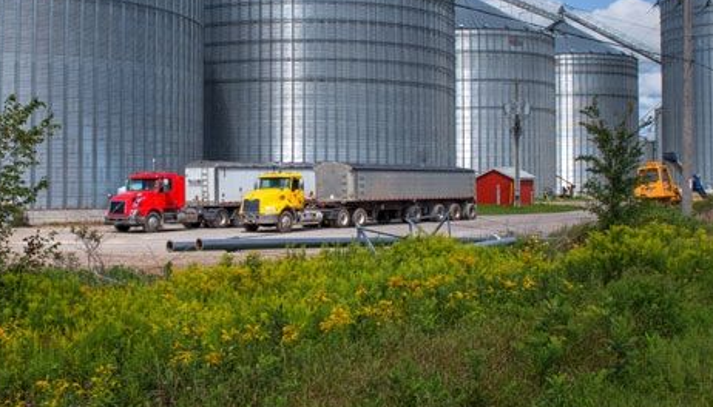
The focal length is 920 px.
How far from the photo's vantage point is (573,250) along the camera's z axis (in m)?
16.9

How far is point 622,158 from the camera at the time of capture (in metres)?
21.3

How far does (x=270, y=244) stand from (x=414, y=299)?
11.9 metres

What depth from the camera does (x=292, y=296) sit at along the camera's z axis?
447 inches

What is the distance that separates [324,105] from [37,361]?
6242 cm

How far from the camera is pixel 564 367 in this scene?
8880mm

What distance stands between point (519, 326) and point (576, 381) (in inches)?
62.7

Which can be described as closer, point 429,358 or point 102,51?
point 429,358

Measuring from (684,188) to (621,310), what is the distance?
22.3 metres

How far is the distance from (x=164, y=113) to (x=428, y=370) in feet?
166

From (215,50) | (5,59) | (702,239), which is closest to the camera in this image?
(702,239)

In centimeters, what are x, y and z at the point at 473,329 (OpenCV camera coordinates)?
(122, 132, 979)

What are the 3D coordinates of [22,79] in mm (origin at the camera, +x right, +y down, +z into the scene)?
(-18259, -6788, 49690)

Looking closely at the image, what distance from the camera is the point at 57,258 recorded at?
39.2 feet

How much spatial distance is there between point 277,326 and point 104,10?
4723 centimetres

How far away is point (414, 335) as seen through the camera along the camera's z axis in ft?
30.6

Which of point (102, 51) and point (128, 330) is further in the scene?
point (102, 51)

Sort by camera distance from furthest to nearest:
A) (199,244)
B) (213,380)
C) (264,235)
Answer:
1. (264,235)
2. (199,244)
3. (213,380)

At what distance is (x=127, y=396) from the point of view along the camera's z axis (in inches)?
273

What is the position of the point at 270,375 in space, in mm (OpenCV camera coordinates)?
(-690, 1383, 7422)

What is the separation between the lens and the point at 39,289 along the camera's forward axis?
1165cm

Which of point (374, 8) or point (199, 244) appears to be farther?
point (374, 8)

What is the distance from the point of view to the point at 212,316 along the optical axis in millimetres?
9535
